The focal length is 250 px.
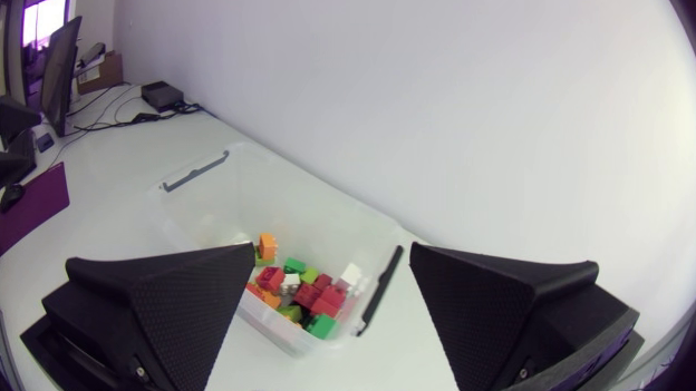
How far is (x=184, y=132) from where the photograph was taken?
652 mm

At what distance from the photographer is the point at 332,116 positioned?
0.555 meters

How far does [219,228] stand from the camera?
15.33 inches

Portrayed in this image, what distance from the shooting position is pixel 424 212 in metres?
0.553

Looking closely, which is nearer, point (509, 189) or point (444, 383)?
point (444, 383)

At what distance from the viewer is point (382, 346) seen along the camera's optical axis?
1.134 ft

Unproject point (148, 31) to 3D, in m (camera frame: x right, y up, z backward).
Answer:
(-1.019, 0.838, -0.789)

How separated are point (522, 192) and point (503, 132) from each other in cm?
12.7

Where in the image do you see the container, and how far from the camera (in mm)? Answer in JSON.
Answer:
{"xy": [200, 208], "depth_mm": 334}

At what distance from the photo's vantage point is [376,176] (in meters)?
0.573

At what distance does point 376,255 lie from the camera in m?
0.336

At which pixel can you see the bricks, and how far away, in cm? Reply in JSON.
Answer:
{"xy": [302, 290], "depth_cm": 33.1}

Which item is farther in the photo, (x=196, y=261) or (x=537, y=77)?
(x=537, y=77)

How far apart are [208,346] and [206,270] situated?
1.05 inches

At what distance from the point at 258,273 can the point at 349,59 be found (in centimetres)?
44.5

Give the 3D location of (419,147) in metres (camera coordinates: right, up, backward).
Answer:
(0.145, 0.095, -0.490)

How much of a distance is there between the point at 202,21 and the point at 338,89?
595mm

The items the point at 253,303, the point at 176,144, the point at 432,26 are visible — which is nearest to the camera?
the point at 253,303

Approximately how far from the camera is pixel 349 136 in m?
0.558
